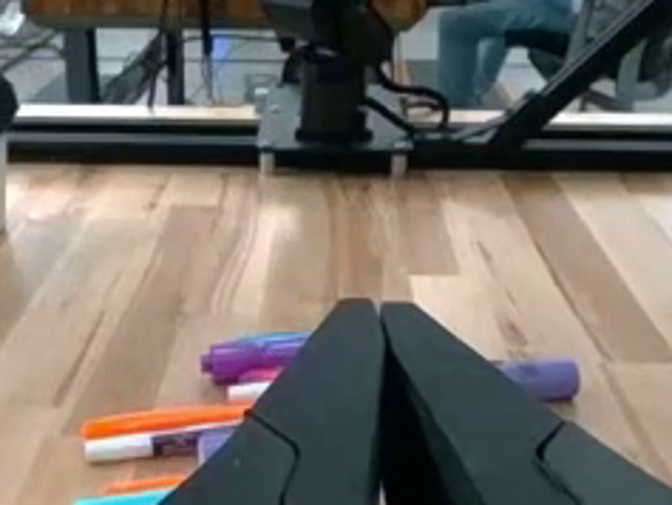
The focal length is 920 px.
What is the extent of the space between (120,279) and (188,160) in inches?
8.58

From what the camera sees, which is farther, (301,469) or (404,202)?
(404,202)

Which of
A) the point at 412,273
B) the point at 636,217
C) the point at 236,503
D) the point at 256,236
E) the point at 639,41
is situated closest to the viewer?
the point at 236,503

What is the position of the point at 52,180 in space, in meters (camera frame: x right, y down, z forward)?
(-0.226, -0.058, 0.723)

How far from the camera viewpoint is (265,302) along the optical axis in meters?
0.540

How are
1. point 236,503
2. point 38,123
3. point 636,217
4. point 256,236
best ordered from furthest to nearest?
point 38,123, point 636,217, point 256,236, point 236,503

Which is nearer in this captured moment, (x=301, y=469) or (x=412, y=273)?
(x=301, y=469)

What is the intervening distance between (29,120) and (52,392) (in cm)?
42.2

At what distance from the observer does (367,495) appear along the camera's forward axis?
65 millimetres

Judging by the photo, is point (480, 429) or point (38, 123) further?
point (38, 123)

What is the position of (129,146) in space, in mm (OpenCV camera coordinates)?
(-173, -89, 760)

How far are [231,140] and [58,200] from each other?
15.6 cm

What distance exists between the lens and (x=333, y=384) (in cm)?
8.3

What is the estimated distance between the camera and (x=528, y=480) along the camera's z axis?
6.7 centimetres

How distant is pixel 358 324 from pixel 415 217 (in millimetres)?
565

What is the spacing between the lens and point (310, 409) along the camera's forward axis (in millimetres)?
77

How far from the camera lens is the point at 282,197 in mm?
693

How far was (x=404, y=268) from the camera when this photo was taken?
23.05 inches

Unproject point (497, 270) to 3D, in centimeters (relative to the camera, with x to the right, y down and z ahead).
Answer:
(10.1, 1.1, 58.4)

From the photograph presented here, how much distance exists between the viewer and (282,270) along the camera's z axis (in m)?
0.578

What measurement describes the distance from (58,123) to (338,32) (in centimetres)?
27.1

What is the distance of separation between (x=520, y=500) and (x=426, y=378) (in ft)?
0.073

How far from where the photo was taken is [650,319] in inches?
20.78
